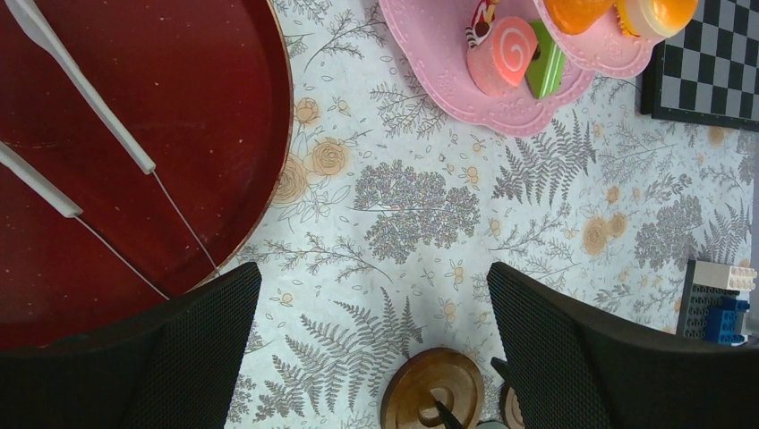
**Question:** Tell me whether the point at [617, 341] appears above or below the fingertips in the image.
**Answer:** The point at [617, 341] appears below the fingertips in the image.

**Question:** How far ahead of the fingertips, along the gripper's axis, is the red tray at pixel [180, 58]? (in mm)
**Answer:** Around 162 millimetres forward.

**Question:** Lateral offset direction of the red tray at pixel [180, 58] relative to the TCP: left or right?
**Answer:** The answer is left.

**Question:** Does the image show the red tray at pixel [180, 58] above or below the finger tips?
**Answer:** In the image, the red tray at pixel [180, 58] is above the finger tips.

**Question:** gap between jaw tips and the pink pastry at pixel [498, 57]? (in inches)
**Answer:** roughly 9.9 inches

